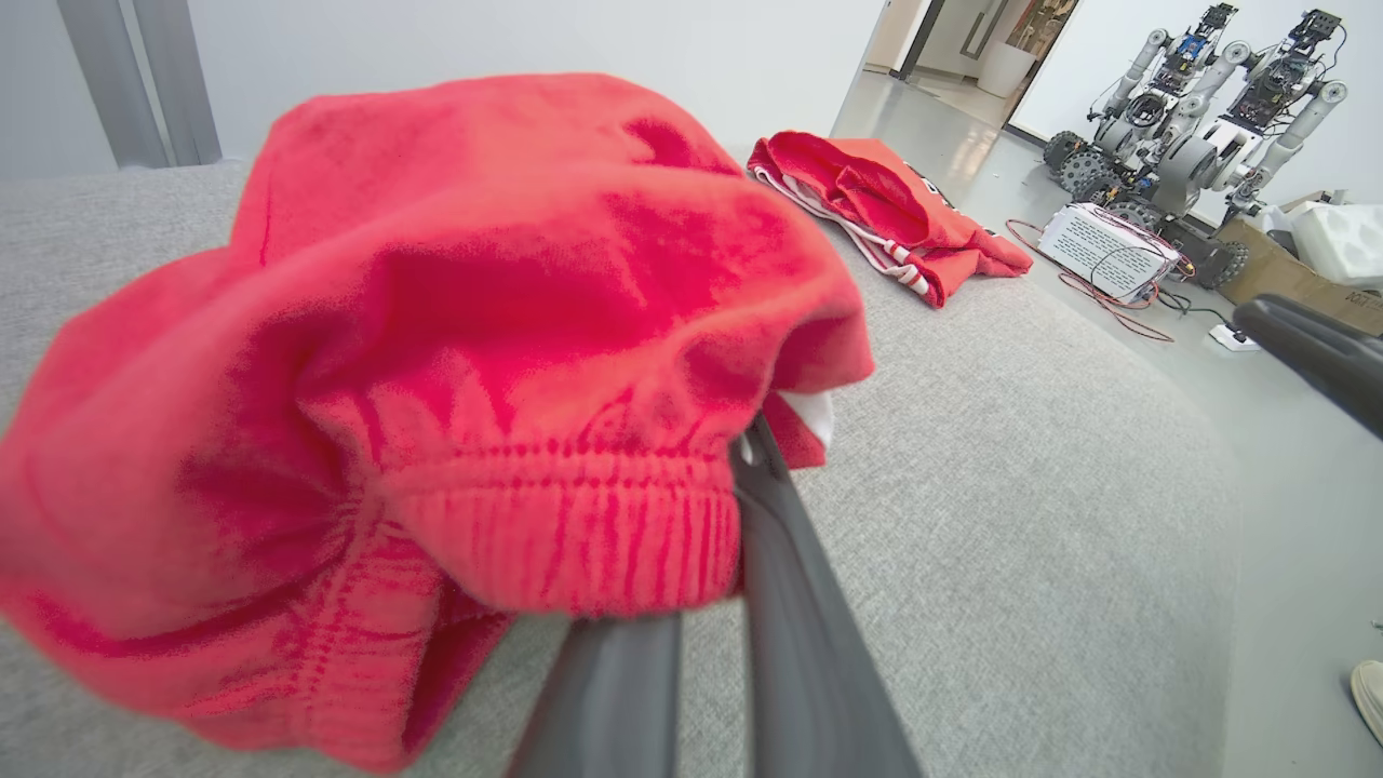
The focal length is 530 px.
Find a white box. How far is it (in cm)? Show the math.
Position in the image: (1108, 249)
Edges: (1052, 216), (1156, 283)
Apparent span = sqrt((1156 - 1052)^2 + (283 - 216)^2) = 124 px
Physical span ≈ 34.5 cm
Depth = focal length * physical span / apparent span = 530 * 34.5 / 124 = 147.5 cm
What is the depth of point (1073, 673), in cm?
17.3
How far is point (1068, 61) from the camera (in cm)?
296.6
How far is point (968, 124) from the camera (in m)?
3.179
